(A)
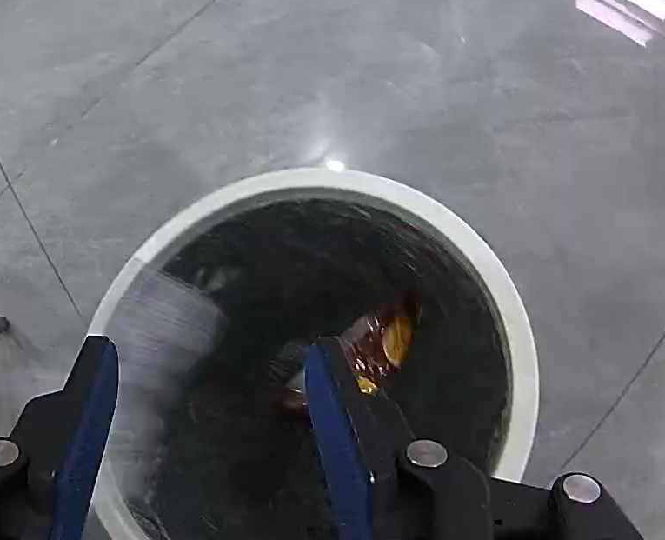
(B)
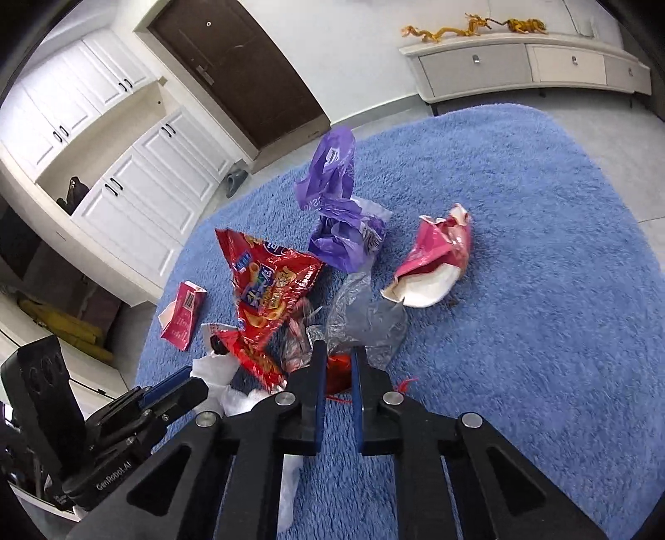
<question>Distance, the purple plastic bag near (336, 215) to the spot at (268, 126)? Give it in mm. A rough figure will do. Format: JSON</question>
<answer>{"result_mm": 2505}</answer>
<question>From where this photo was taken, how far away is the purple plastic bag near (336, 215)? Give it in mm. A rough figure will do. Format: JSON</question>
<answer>{"result_mm": 144}</answer>
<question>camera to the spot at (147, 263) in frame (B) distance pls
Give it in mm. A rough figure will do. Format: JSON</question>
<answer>{"result_mm": 1352}</answer>
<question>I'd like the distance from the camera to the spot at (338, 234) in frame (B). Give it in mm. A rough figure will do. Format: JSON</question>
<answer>{"result_mm": 148}</answer>
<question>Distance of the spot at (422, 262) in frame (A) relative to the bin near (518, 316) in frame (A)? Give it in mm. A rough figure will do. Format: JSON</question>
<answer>{"result_mm": 86}</answer>
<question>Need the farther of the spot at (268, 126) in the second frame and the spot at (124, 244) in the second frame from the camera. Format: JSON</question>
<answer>{"result": "spot at (268, 126) in the second frame"}</answer>
